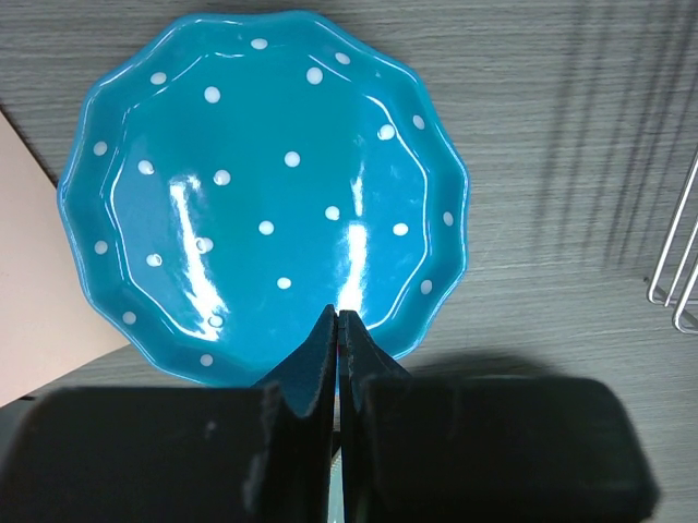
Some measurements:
1. What's the camera-distance offset of the point at (132, 304) beyond the point at (109, 46)? (in inches) Format: JSON
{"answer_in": 1.2}
2. What's the camera-distance offset of the point at (53, 314) beyond the point at (123, 129)? (in inches) Format: JSON
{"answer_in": 1.3}
3. Let me know the depth of the point at (333, 209). (in inches) Format: JSON
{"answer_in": 8.7}
